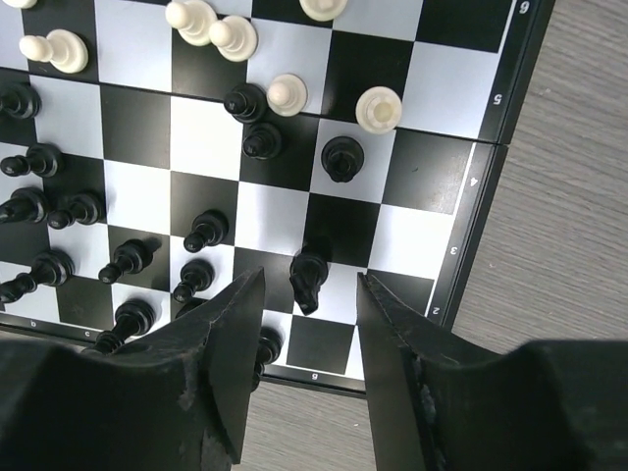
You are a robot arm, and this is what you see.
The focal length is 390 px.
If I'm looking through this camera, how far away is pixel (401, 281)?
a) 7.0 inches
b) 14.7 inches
a)
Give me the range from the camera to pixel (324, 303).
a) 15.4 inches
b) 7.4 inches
b)
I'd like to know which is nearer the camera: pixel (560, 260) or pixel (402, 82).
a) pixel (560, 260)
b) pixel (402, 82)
b)
